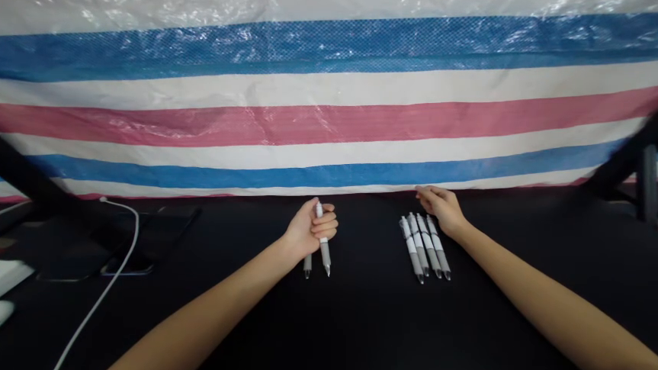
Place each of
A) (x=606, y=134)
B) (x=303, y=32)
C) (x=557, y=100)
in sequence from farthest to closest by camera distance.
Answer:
(x=606, y=134) → (x=557, y=100) → (x=303, y=32)

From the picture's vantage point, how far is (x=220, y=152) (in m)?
0.366

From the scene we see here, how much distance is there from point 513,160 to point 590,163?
20.3cm

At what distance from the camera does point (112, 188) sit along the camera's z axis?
0.500m

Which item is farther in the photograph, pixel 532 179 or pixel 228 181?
pixel 532 179

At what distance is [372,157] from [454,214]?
0.586 feet

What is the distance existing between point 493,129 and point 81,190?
794 millimetres

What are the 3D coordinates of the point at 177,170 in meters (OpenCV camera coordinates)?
(-0.259, -0.035, 0.417)

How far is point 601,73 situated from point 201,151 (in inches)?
22.72

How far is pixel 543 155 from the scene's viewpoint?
41.9cm

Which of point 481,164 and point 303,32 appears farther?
point 481,164

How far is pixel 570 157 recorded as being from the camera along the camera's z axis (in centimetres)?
43.7

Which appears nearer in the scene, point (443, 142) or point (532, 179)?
point (443, 142)

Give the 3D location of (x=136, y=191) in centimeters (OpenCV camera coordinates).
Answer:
(-38.5, 1.3, 50.0)

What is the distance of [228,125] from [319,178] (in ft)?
0.598

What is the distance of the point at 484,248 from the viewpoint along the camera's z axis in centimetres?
35.6

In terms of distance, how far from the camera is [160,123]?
331 mm

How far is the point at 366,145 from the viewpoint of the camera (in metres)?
0.365

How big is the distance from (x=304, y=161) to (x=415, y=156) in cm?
18.2

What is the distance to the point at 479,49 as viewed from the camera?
237 mm

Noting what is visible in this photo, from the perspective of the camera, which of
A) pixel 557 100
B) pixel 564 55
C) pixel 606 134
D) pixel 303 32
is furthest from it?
pixel 606 134

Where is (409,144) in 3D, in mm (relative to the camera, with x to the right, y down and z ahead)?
(126, -84, 365)

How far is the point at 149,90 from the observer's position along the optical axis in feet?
1.044
